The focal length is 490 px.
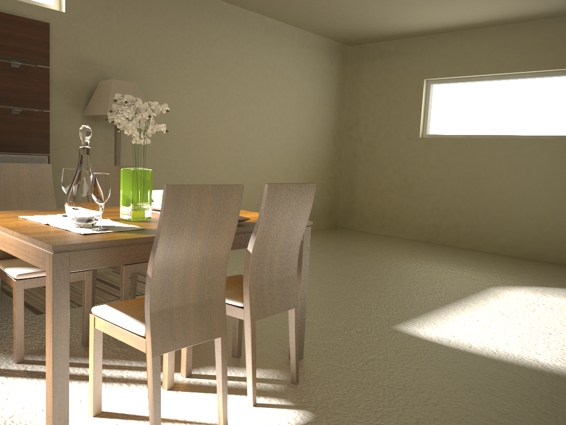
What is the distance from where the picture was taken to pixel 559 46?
5.95 m

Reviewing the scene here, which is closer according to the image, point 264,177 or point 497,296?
point 497,296

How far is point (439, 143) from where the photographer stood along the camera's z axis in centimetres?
705

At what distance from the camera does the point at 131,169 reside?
2.33 m

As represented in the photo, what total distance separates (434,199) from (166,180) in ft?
12.6

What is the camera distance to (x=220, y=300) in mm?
2007

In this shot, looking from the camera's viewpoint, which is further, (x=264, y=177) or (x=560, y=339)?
(x=264, y=177)

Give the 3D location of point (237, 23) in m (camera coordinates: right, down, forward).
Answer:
(-0.58, -2.40, 6.22)

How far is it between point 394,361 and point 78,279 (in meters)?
1.85

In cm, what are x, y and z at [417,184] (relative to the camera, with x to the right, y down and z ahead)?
(200, -42, 730)

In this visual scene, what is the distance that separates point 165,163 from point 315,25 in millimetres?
2979

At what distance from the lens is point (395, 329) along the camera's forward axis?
133 inches

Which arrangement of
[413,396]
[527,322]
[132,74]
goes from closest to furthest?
[413,396] < [527,322] < [132,74]

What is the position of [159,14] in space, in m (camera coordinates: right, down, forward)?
(-1.36, -2.18, 5.40)

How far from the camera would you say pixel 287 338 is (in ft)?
10.2

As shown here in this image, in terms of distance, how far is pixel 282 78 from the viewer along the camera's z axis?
6938 mm

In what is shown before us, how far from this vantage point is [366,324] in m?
3.46

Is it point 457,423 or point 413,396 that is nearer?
point 457,423

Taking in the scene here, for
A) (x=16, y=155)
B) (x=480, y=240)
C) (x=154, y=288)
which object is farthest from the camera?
(x=480, y=240)

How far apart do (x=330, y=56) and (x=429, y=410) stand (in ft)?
20.8

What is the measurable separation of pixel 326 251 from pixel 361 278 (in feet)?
4.39

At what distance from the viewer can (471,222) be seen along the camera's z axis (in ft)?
22.2

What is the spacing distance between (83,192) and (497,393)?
221cm
